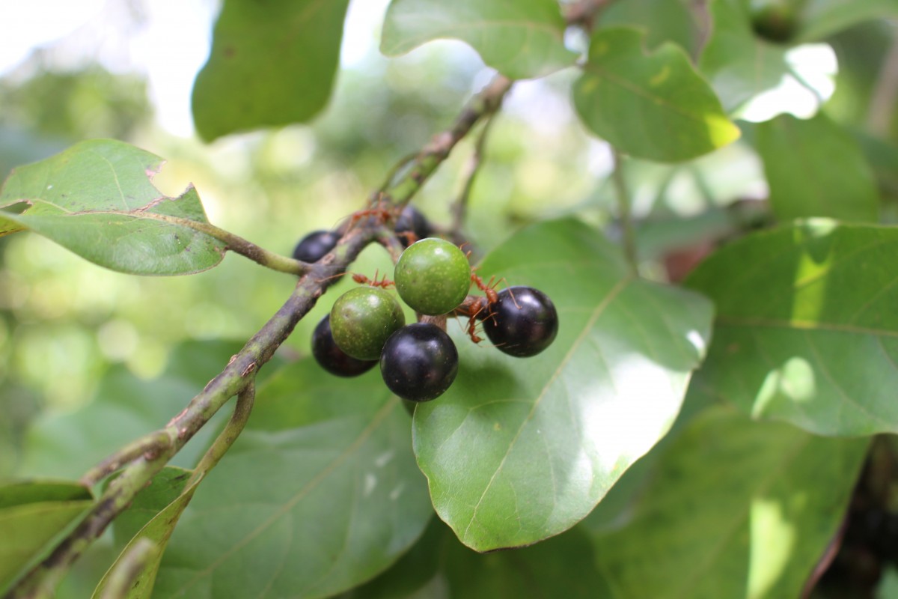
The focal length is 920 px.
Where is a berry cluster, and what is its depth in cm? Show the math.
Location: (429, 296)
Edges: (318, 323), (557, 314)
Span in the image = √((557 - 318)² + (323 - 314)²) = 239 px
Physical span ≈ 3.4 cm
Depth = focal length × physical span / span in the image = 920 × 3.4 / 239 = 13.1 cm
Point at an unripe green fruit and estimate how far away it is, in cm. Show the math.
Location: (432, 275)
Edges: (422, 239), (444, 314)
Span in the image = √((444 - 422)² + (314 - 239)²) = 78 px
Physical span ≈ 1.1 cm
Depth = focal length × physical span / span in the image = 920 × 1.1 / 78 = 13.0 cm
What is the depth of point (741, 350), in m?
0.179
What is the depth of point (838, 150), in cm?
21.4
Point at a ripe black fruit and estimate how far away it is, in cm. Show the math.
Location: (419, 362)
Edges: (399, 395), (440, 329)
Span in the image = √((440 - 399)² + (395 - 329)²) = 78 px
Physical span ≈ 1.1 cm
Depth = focal length × physical span / span in the image = 920 × 1.1 / 78 = 13.0 cm
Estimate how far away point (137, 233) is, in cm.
12.8
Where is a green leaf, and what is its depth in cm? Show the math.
Location: (561, 393)
Edges: (459, 536), (637, 280)
Span in the image = √((637 - 459)² + (536 - 280)²) = 312 px
Physical span ≈ 4.8 cm
Depth = focal length × physical span / span in the image = 920 × 4.8 / 312 = 14.2 cm
